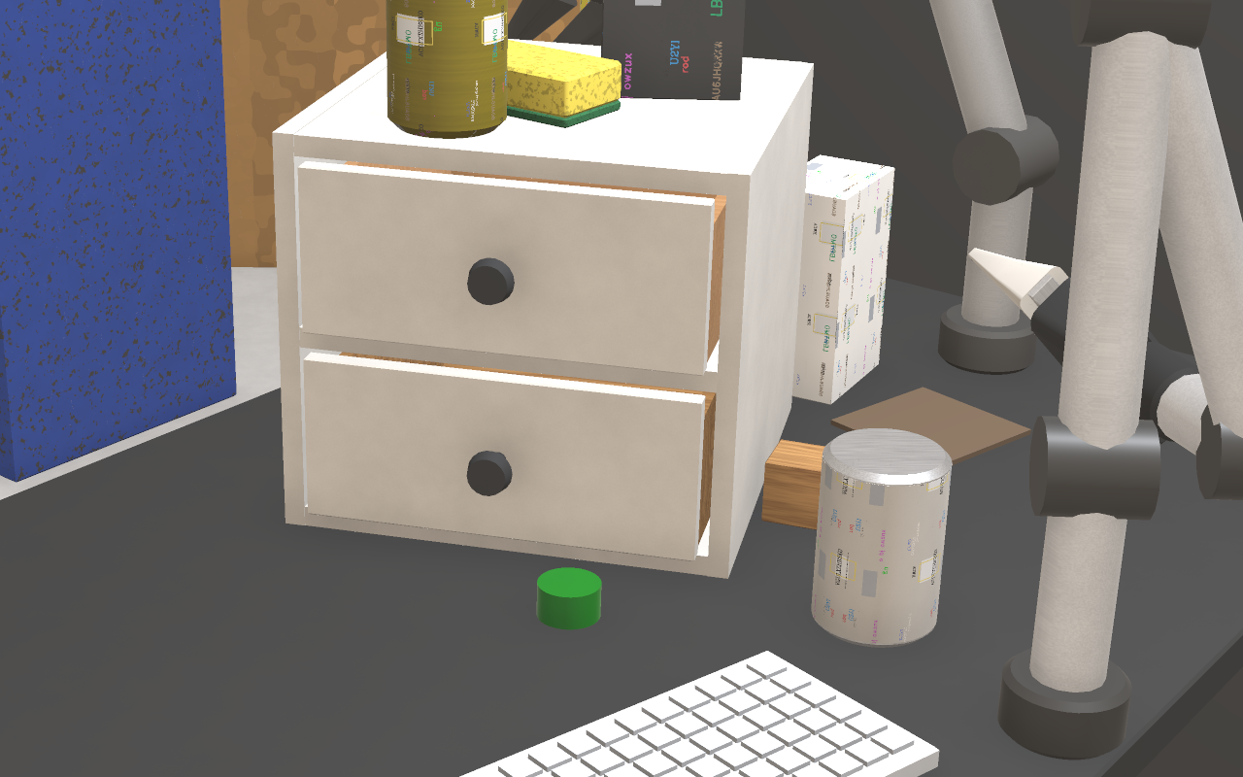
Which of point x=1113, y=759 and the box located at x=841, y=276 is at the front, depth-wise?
point x=1113, y=759
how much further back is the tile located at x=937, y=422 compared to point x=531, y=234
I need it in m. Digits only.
0.30
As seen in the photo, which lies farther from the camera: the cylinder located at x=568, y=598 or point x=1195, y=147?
cylinder located at x=568, y=598
